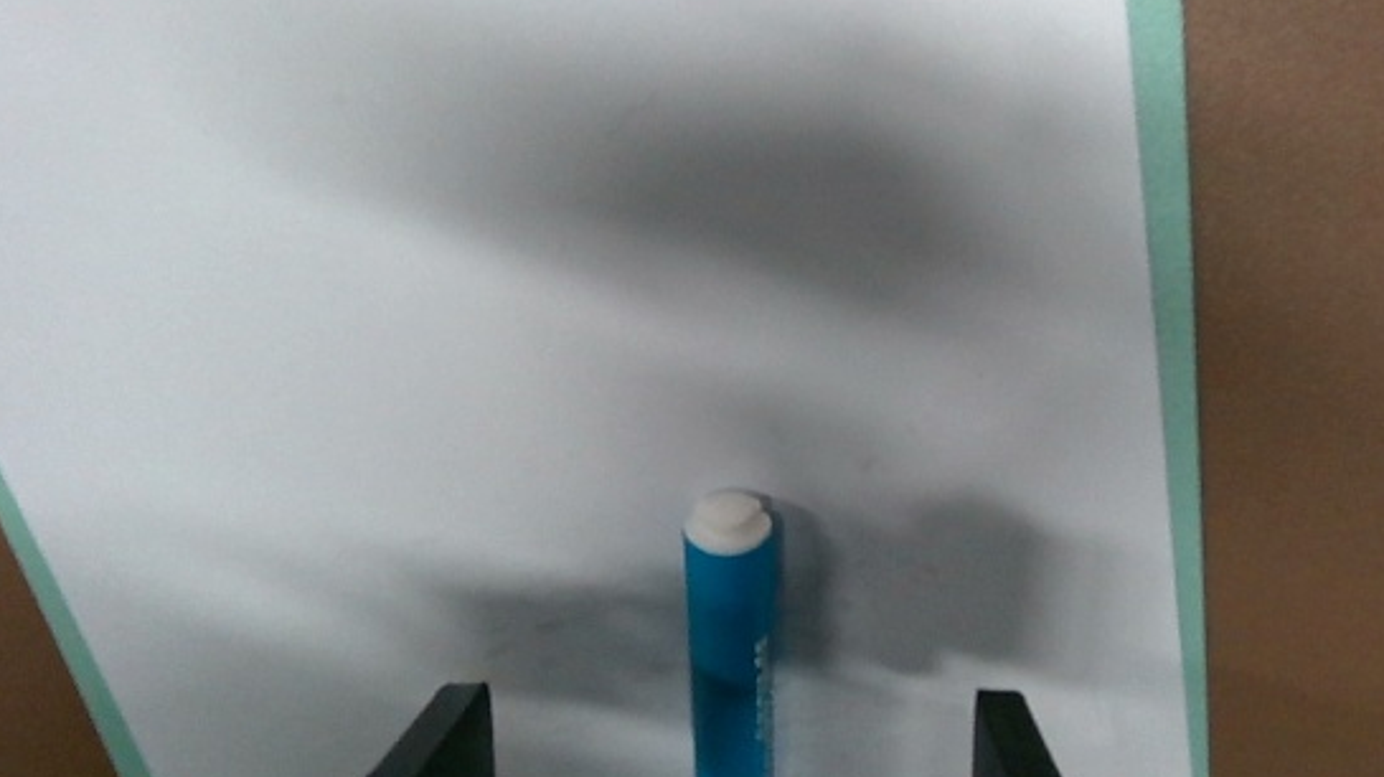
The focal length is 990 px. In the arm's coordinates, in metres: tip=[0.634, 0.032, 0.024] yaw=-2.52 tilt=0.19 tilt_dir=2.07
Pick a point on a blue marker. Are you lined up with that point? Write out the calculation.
Blue marker: pixel (735, 747)
Going straight down, the gripper lands at: (746, 686)
Offset right in the image ≈ -0.003 m
Offset up in the image ≈ -0.014 m
Image right, in the arm's axes = (cos(yaw), sin(yaw)) = (cos(-2.52), sin(-2.52)) = (-0.813, -0.582)
Image up, in the arm's axes = (-sin(yaw), cos(yaw)) = (0.582, -0.813)
Move = offset right × image right + offset up × image up = -0.003 × (-0.813, -0.582) + (-0.014) × (0.582, -0.813) = (-0.006, 0.013) m
New position = tip + move = (0.634, 0.032) + (-0.006, 0.013) = (0.628, 0.045) m
Distance to move = √((-0.006)² + 0.013²) = 0.014 m
Lined up (within 0.02 m)? 0.014 < 0.02, so yes
